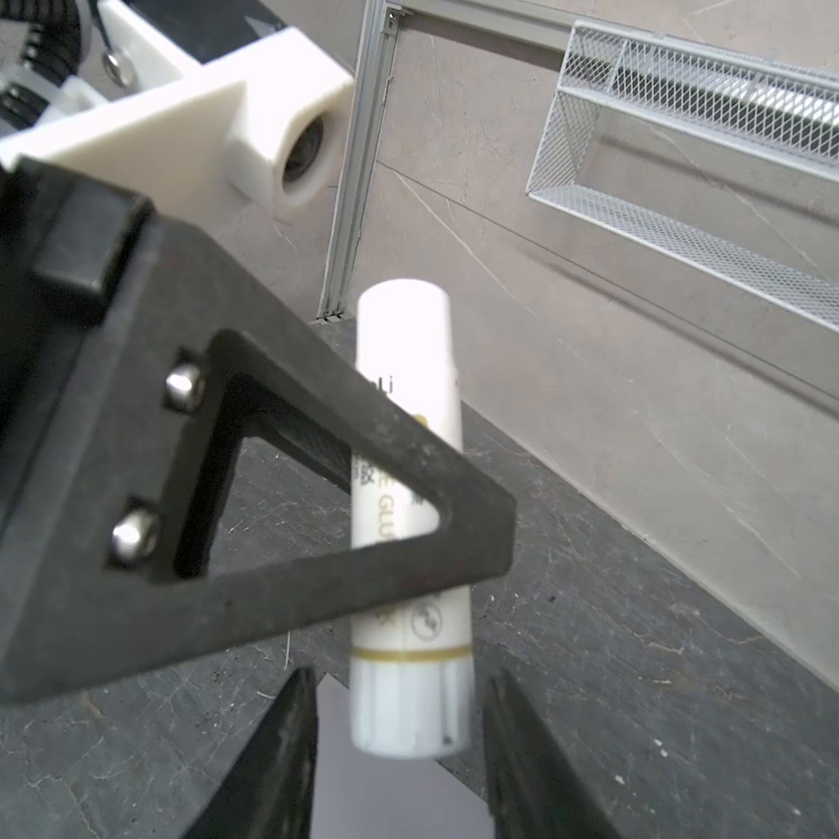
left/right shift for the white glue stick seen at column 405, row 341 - Right by 0.2 cm
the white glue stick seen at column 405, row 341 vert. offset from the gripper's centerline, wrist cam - Up by 5.5 cm
